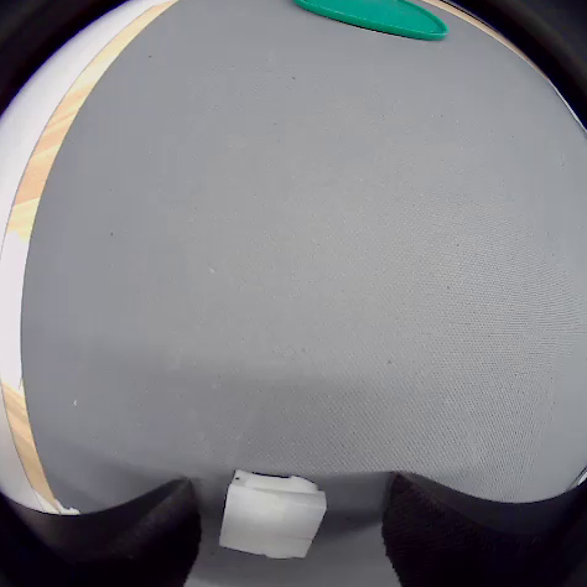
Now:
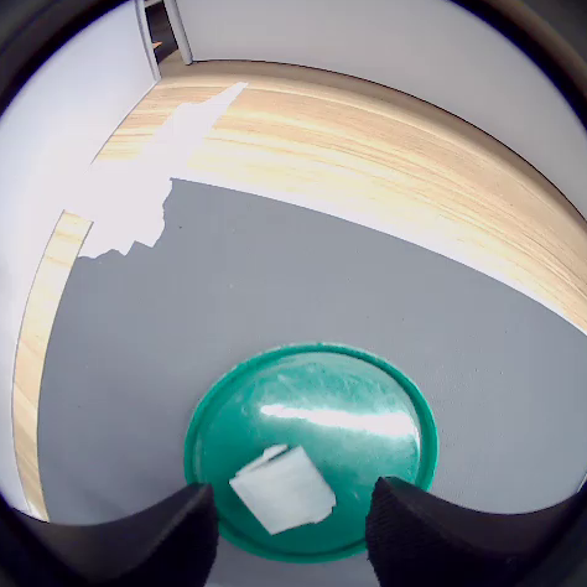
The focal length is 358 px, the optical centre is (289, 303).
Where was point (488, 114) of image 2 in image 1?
out of view
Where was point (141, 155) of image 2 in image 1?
out of view
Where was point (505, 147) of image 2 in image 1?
out of view
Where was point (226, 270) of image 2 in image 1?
out of view
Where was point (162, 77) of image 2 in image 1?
out of view
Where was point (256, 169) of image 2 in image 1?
out of view
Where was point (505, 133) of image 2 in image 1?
out of view
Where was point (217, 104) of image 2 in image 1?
out of view
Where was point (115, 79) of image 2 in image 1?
out of view
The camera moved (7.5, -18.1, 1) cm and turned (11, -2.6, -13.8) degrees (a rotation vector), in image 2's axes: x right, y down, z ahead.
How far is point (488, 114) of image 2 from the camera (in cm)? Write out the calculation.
In image 1: out of view, so can't triangulate
Estimated depth ~ 12.3 cm
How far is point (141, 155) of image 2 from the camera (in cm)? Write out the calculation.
In image 1: out of view, so can't triangulate
Estimated depth ~ 14.1 cm
